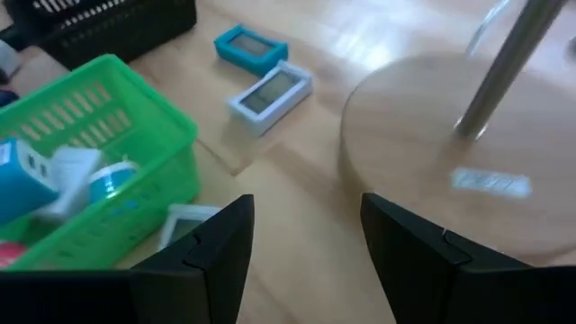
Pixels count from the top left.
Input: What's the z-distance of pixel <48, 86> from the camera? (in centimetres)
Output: approximately 18.3 cm
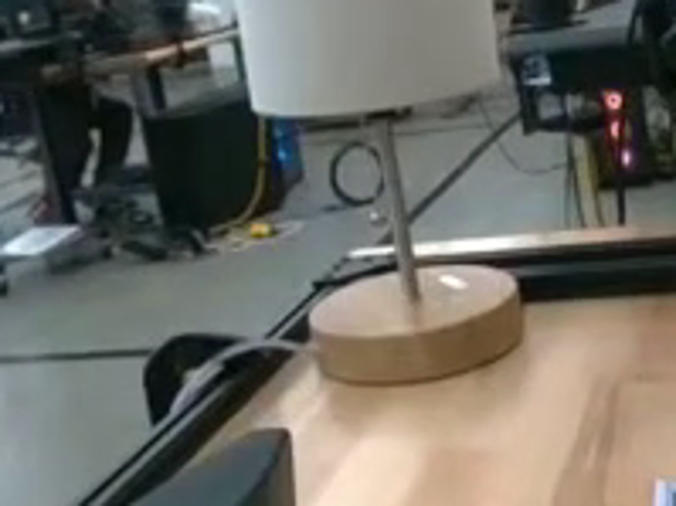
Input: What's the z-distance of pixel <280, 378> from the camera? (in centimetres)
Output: approximately 70.9 cm
